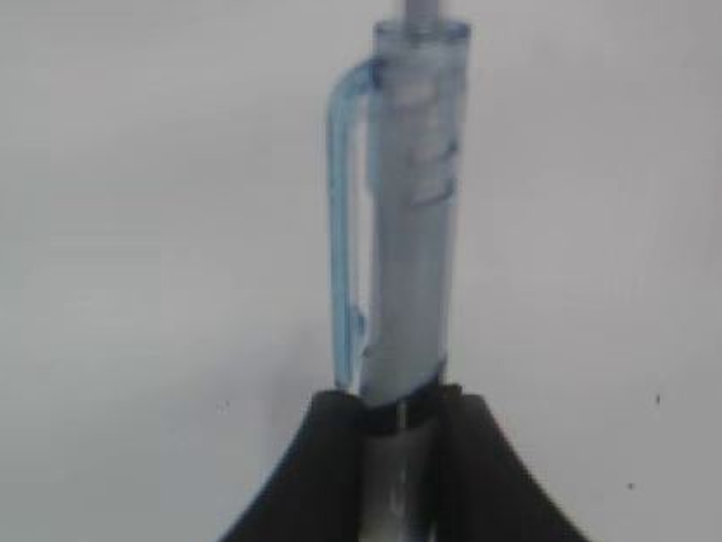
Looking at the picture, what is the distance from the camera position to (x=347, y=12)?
19.7 centimetres

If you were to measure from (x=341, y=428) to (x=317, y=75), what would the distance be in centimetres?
11.2

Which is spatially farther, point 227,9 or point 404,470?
point 227,9

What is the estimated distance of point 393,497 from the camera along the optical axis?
11.4cm

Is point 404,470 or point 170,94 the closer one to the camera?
point 404,470

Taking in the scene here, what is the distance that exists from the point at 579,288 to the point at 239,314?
8.2 centimetres

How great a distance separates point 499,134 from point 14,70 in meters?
0.112

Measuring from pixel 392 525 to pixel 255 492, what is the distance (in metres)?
0.097

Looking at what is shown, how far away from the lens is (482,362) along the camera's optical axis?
207mm

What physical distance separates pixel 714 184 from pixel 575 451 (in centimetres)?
7.4

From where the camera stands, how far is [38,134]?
19.6 cm

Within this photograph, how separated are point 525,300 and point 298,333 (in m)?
0.055

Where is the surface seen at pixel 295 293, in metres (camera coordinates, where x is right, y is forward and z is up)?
(-0.016, 0.203, -0.005)

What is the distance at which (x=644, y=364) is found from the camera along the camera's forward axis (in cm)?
21.0

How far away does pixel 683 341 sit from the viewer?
21.0 cm

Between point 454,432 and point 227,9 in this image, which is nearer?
point 454,432

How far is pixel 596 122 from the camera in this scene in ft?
0.667

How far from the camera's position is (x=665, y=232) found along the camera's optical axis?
0.207 metres

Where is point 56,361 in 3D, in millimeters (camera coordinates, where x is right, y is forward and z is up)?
(-70, 202, -21)

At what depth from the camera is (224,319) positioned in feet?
0.666

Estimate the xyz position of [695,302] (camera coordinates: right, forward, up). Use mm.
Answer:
(82, 209, -8)
